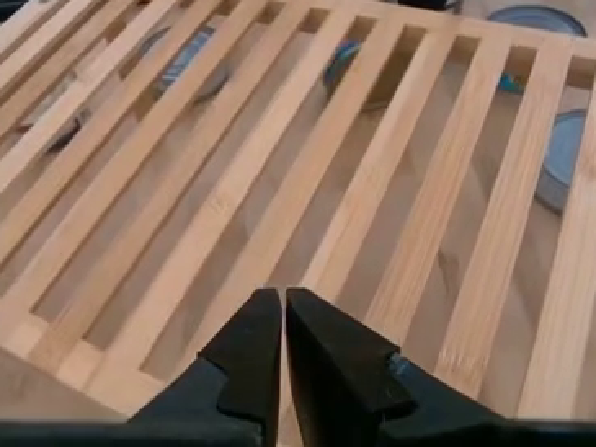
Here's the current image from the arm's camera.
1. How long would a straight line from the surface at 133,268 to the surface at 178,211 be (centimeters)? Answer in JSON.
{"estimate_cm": 3.8}
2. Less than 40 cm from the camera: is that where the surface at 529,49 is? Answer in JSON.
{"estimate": true}
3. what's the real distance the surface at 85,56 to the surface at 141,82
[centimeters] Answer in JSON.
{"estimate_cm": 5.6}
